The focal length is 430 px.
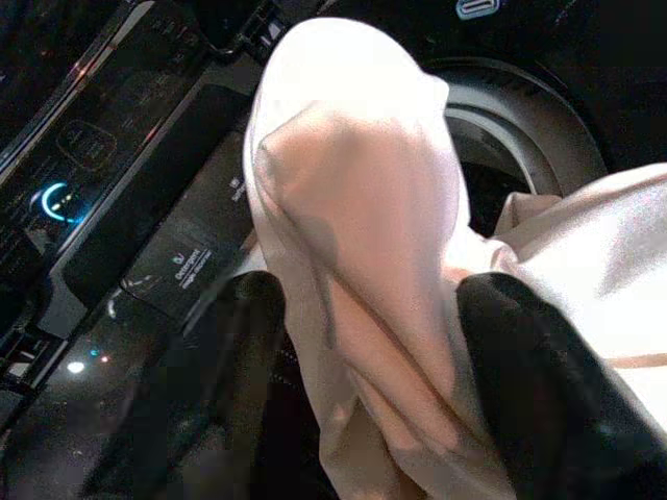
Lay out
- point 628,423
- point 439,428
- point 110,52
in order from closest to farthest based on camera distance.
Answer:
point 628,423, point 439,428, point 110,52

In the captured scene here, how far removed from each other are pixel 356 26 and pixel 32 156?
1.150 ft

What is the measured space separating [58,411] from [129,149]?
253 mm

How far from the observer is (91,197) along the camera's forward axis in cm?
39.6

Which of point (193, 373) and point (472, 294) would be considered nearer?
point (193, 373)

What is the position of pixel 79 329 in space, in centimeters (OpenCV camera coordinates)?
(-24.8, 7.8, 40.8)

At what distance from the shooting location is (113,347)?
0.415 metres

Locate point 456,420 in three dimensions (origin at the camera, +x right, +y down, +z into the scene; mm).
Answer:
(24, 34, 85)

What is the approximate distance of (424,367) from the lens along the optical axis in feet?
0.283

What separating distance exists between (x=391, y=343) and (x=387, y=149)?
41 millimetres

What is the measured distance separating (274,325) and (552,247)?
69mm

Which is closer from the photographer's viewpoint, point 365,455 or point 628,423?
point 628,423

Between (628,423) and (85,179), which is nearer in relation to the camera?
(628,423)

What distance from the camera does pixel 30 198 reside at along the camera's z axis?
0.366 metres

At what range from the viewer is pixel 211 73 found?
1.425 ft

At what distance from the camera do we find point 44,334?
1.306ft

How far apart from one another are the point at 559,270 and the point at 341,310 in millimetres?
53

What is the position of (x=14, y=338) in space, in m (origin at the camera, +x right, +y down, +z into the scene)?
(-0.296, 0.081, 0.387)

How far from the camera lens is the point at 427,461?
88 millimetres

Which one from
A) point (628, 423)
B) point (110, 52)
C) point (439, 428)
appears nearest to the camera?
point (628, 423)

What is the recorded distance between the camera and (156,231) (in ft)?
1.422

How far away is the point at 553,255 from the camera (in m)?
0.102
